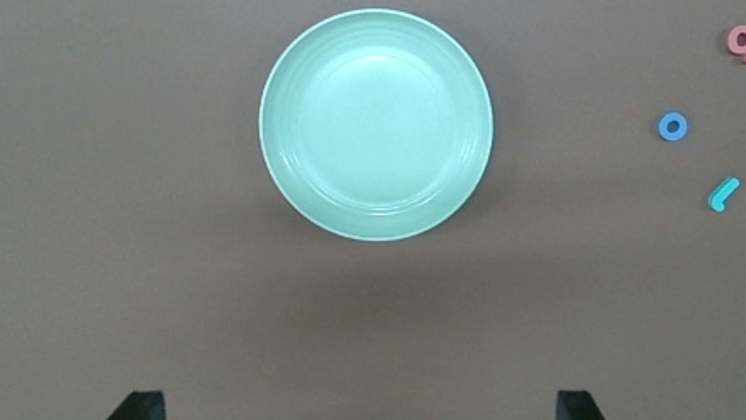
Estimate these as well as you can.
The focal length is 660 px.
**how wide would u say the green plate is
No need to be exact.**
196 mm.

